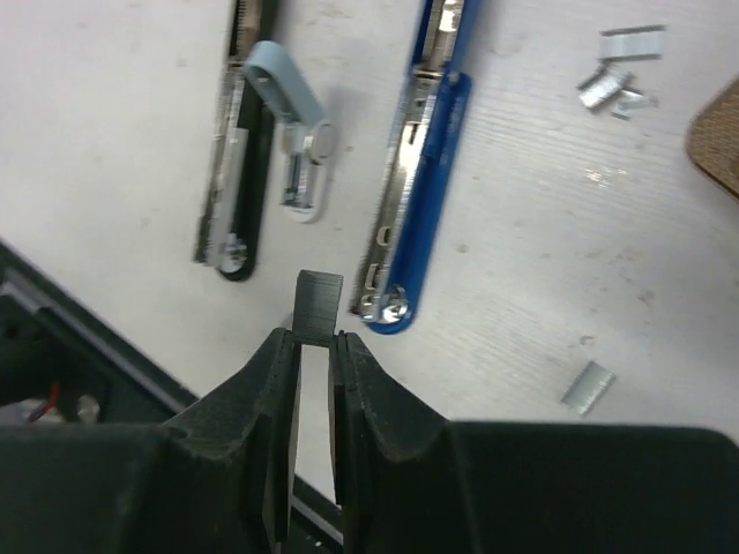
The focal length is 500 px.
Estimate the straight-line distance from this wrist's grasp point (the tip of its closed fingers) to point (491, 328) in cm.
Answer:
15.7

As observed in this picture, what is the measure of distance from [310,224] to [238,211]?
0.053 meters

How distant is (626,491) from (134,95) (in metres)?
0.452

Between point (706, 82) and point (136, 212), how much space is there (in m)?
0.387

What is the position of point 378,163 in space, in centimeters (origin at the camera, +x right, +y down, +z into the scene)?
(0.5, -6.8, 30.3)

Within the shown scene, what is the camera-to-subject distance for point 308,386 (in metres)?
0.341

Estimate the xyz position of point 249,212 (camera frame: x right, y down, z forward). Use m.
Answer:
(-0.084, -0.045, 0.343)

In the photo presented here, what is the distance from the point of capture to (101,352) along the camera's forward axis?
1.461 ft

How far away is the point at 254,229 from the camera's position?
1.133 ft

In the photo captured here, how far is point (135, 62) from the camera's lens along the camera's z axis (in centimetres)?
39.2

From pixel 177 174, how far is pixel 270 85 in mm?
151

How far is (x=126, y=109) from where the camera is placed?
0.402 meters

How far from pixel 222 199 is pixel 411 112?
139 millimetres

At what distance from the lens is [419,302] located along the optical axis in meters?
0.299

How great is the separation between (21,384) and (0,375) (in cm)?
2.2

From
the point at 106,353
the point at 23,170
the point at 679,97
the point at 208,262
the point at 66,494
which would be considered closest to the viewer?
the point at 66,494

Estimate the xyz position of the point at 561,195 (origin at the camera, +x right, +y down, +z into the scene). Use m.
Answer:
(0.096, -0.041, 0.260)

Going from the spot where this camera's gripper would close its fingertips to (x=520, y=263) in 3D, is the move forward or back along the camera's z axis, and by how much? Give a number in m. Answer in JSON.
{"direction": "forward", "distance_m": 0.123}

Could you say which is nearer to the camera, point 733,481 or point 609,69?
point 733,481

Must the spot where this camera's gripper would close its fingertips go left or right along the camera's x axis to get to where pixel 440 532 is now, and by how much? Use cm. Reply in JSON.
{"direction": "right", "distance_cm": 2.2}

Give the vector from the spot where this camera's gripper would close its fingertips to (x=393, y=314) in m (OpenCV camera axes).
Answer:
(0.030, 0.004, 0.148)

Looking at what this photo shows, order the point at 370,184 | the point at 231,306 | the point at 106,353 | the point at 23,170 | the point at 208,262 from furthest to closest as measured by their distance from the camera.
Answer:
the point at 23,170, the point at 106,353, the point at 231,306, the point at 208,262, the point at 370,184

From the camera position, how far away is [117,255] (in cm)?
42.4

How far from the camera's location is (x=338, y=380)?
0.105 meters

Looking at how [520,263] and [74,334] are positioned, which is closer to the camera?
[520,263]

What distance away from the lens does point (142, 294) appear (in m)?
0.413

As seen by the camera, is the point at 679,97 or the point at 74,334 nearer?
the point at 679,97
